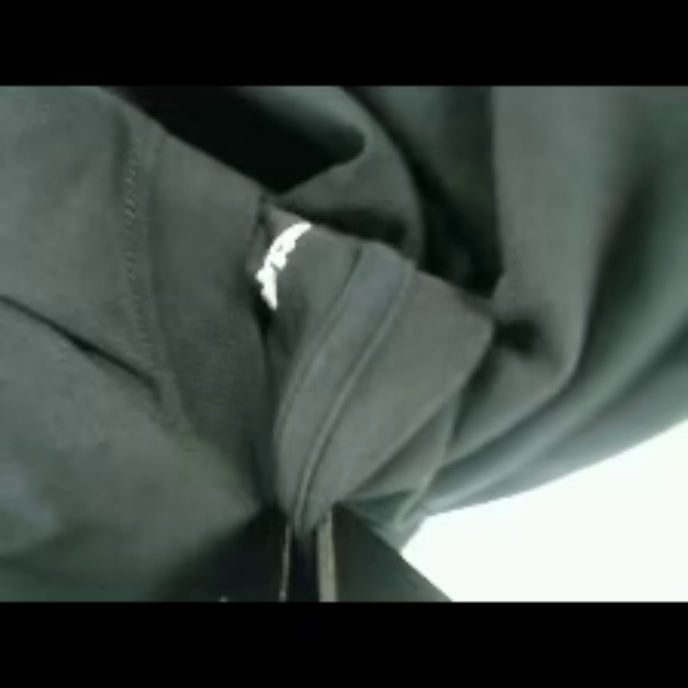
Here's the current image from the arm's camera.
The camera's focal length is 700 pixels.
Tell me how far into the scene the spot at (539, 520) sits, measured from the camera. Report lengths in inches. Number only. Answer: 7.3
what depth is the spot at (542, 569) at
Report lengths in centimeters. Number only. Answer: 18.9
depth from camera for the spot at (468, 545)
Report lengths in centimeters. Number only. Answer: 19.2
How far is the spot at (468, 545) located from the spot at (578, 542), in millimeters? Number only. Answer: 28
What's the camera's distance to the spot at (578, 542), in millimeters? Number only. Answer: 185
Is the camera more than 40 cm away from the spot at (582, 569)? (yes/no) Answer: No
